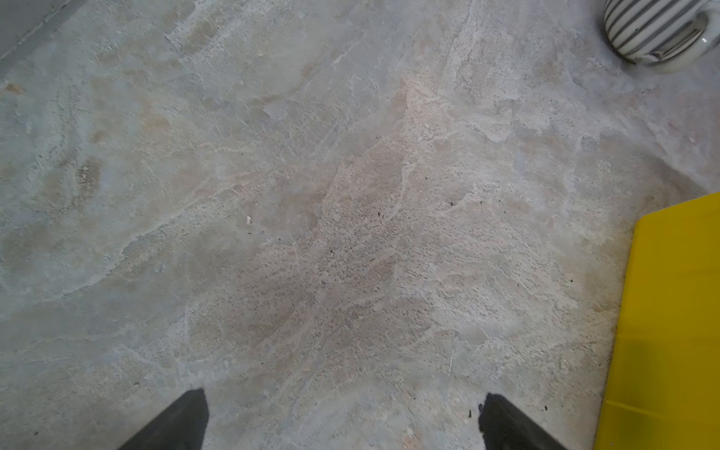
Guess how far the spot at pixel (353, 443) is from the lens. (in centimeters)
16.4
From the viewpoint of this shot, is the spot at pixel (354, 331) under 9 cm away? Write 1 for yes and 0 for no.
0
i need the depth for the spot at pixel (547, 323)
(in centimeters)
21.5
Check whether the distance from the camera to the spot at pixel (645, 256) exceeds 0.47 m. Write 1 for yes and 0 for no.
0
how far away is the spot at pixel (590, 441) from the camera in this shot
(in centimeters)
20.1
